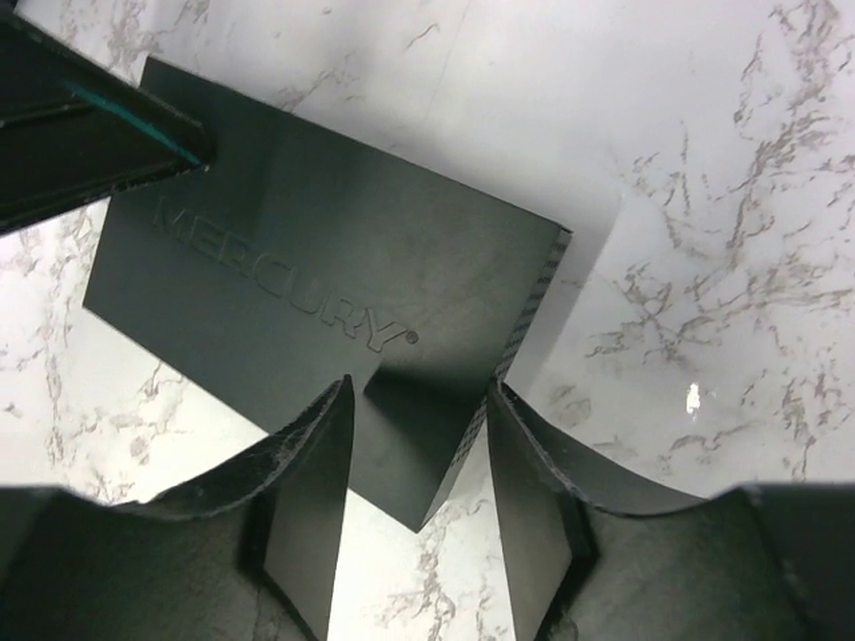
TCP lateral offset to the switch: left 30 millimeters
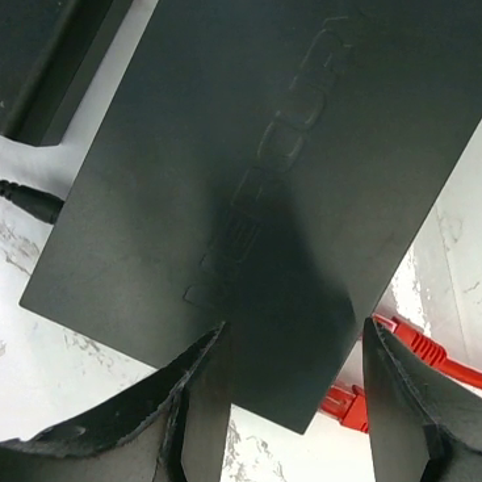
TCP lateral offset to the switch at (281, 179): left 4 millimeters
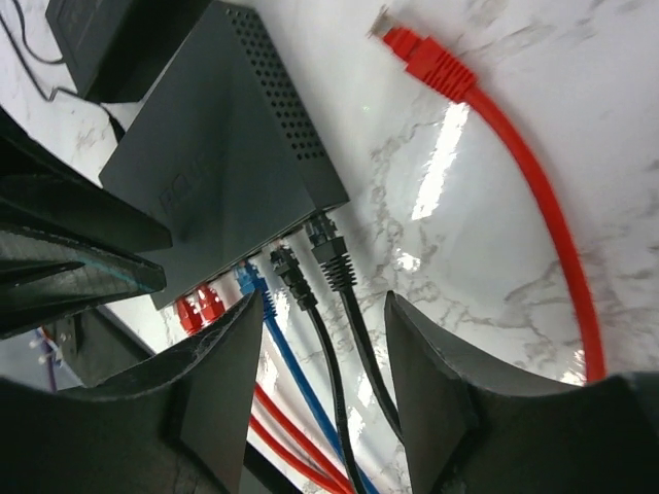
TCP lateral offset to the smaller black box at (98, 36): left 115 millimeters
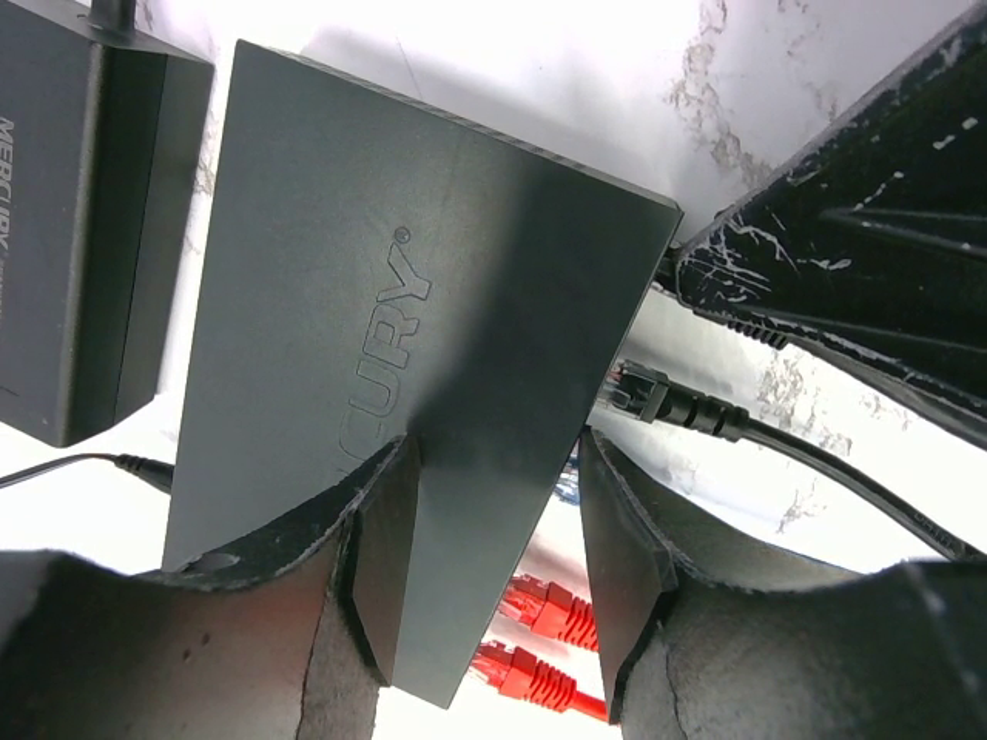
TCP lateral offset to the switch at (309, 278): left 43 millimeters
